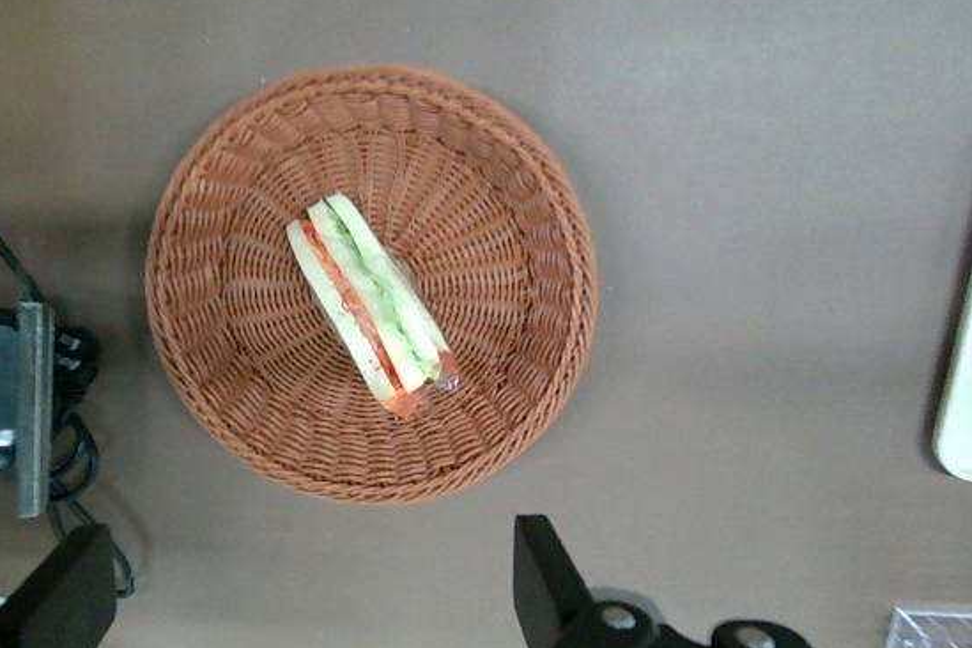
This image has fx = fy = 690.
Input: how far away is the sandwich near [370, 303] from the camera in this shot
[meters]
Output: about 0.405 m
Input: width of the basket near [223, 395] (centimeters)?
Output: about 29.1 cm
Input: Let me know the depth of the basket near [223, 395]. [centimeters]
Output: about 48.3 cm
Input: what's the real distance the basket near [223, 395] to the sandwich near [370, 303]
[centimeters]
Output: about 14.9 cm
